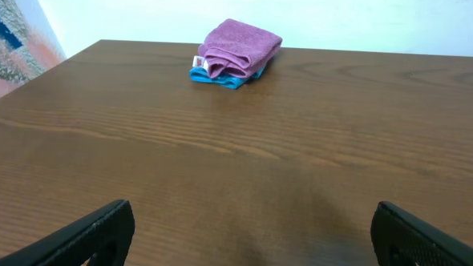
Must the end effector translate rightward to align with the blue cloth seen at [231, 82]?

No

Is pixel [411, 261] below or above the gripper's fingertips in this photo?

Below

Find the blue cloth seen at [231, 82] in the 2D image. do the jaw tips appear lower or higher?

Lower

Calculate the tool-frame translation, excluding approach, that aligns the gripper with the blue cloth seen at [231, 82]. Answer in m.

0.034 metres to the left, then 0.067 metres down

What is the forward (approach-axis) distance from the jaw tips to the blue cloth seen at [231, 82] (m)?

About 0.376 metres

